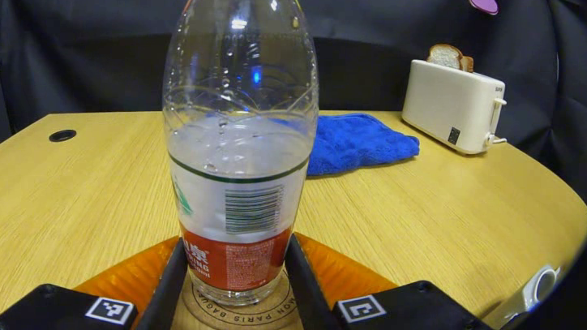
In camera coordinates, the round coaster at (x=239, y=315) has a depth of 5.6 inches.
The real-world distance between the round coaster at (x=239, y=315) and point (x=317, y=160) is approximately 8.4 inches.
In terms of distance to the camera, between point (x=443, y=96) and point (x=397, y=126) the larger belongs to point (x=397, y=126).
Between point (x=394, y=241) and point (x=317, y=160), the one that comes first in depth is point (x=394, y=241).
